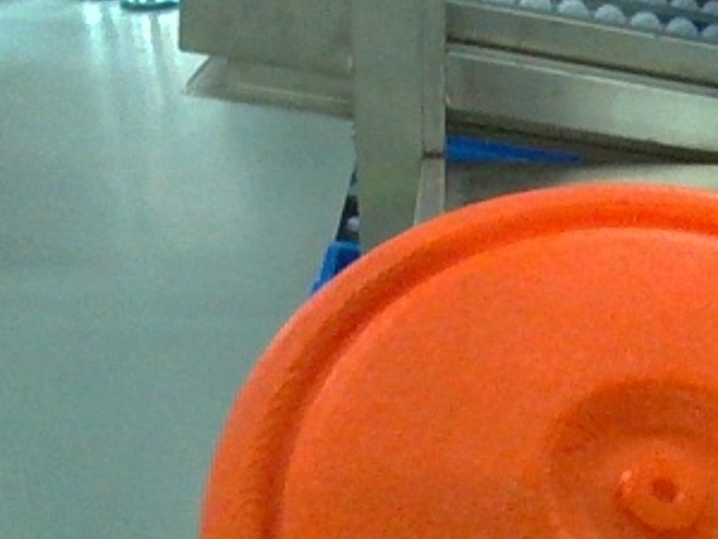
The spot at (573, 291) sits 69mm from the camera.
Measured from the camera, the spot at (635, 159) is 737mm away.
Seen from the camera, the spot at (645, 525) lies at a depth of 64mm.
